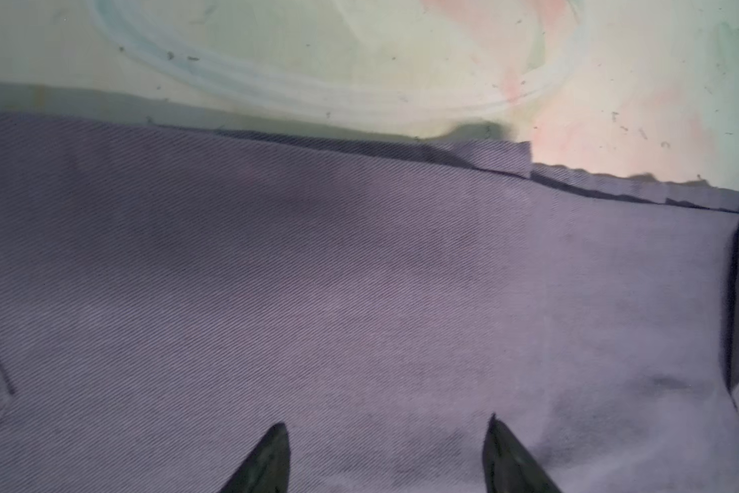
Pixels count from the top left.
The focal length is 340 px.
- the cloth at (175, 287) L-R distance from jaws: Left by 9.6 centimetres
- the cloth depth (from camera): 15.1 centimetres
